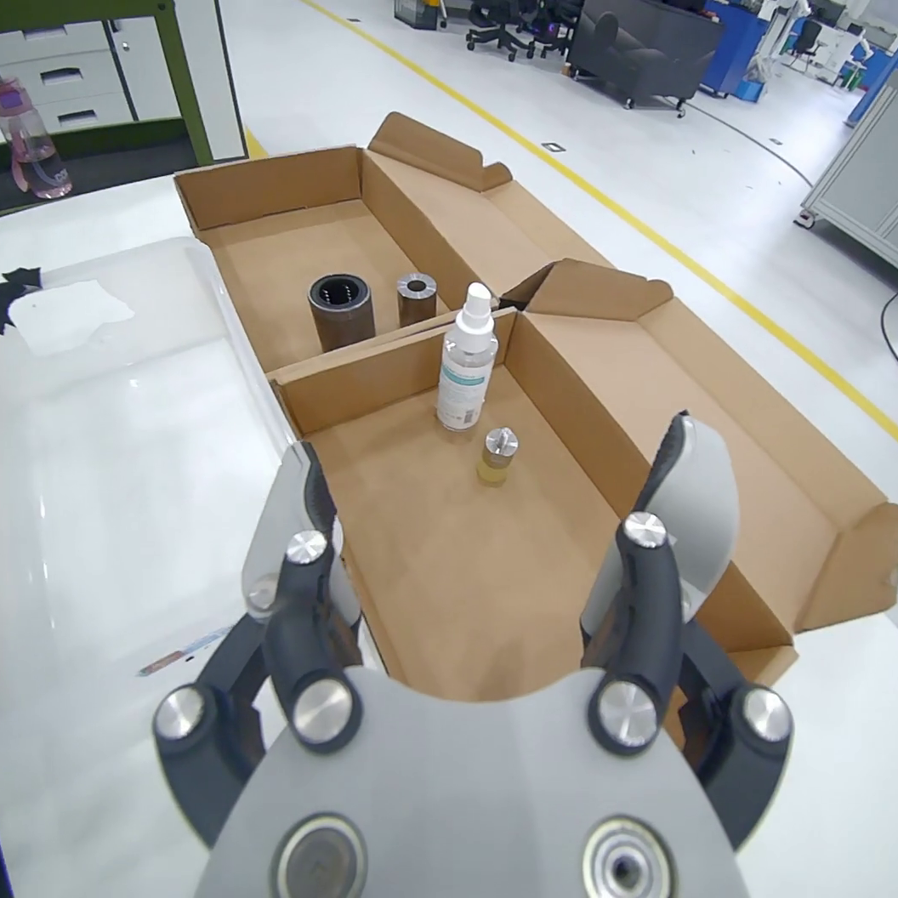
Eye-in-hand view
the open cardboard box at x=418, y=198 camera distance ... 46.0 cm.
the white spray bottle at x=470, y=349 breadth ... 3.7 cm.
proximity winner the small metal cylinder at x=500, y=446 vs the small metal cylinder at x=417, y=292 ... The small metal cylinder at x=500, y=446.
